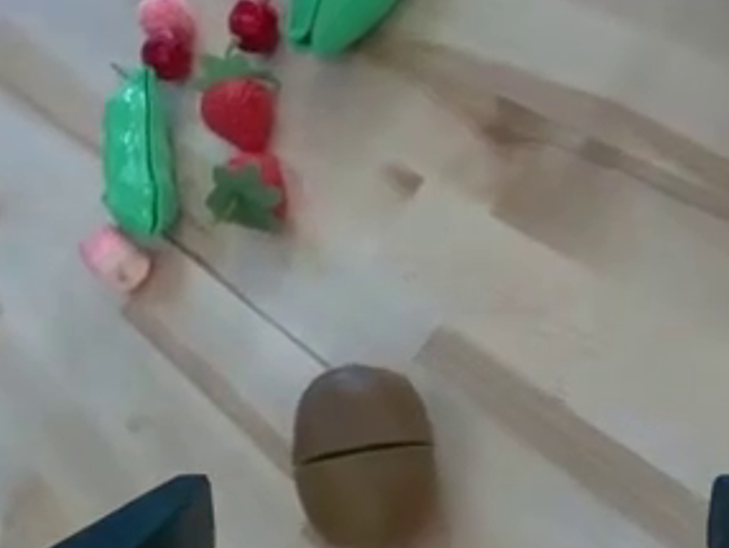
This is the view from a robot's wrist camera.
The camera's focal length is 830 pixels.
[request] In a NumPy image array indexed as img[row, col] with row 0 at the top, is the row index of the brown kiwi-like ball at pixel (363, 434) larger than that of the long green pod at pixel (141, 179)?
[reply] yes
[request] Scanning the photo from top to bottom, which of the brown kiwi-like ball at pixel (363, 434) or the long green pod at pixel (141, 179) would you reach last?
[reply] the brown kiwi-like ball
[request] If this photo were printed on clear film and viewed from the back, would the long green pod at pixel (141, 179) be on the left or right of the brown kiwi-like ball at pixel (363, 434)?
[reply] right
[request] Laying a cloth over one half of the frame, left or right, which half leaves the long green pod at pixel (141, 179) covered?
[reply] left
